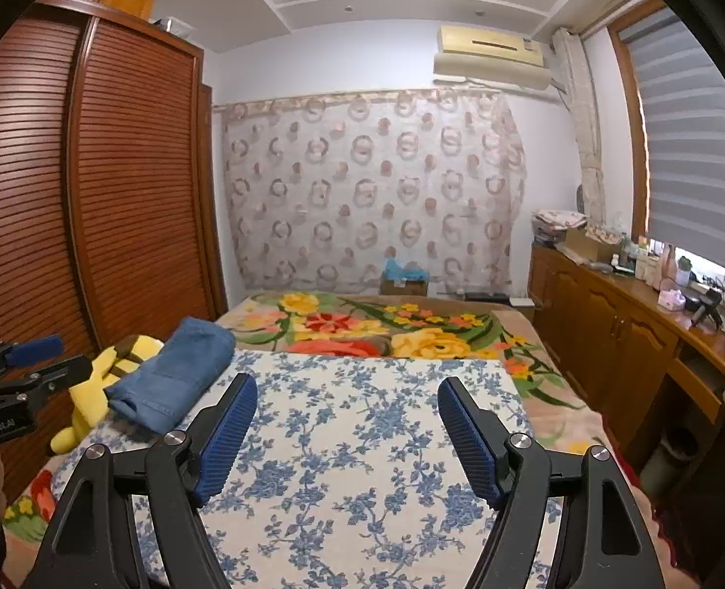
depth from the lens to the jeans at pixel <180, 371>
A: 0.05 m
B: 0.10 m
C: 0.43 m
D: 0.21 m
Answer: C
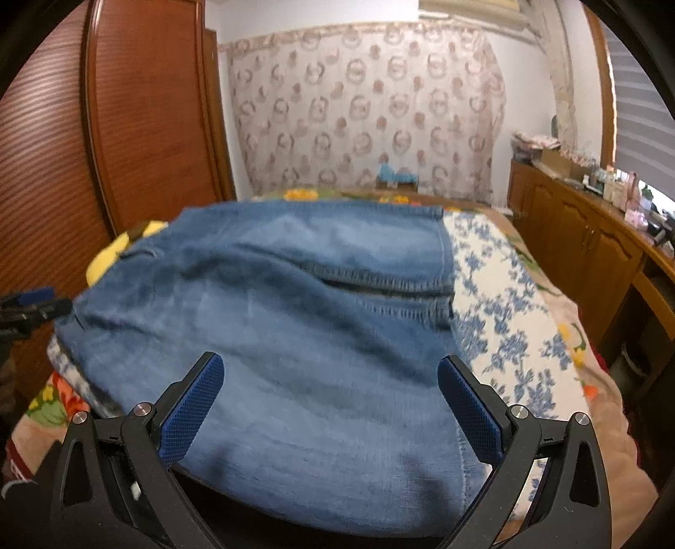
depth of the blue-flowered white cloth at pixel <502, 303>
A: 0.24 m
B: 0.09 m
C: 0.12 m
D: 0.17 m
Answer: A
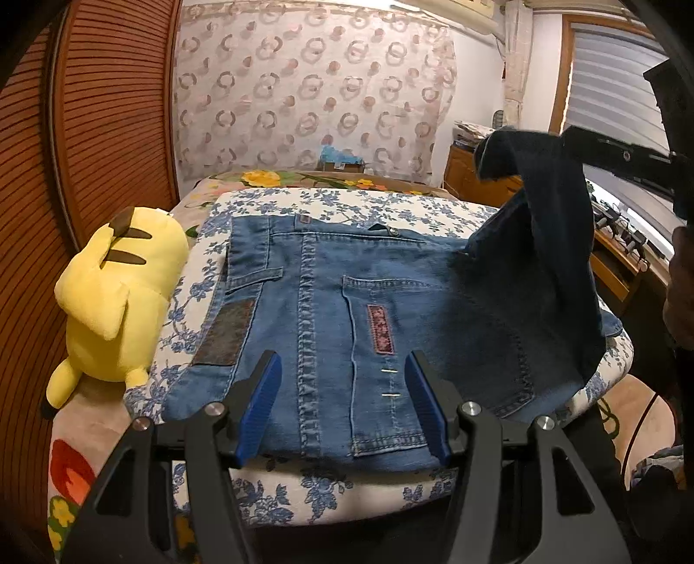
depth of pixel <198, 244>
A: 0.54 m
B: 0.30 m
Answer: B
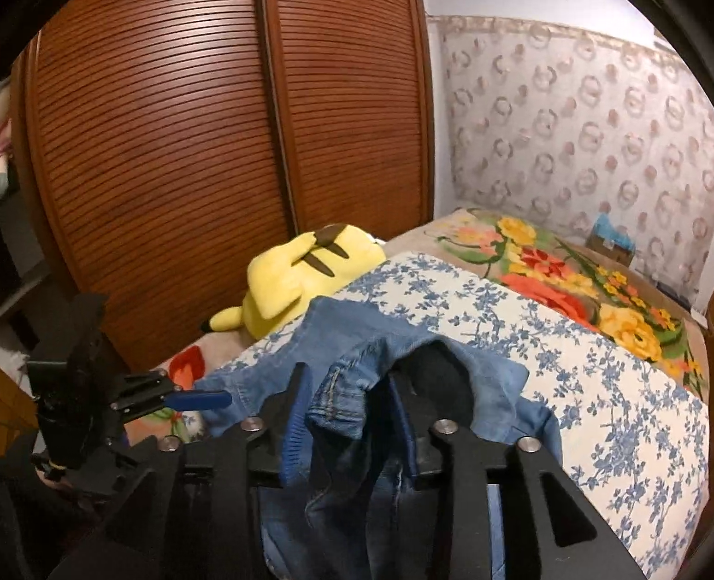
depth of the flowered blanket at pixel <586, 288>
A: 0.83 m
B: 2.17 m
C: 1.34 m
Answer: A
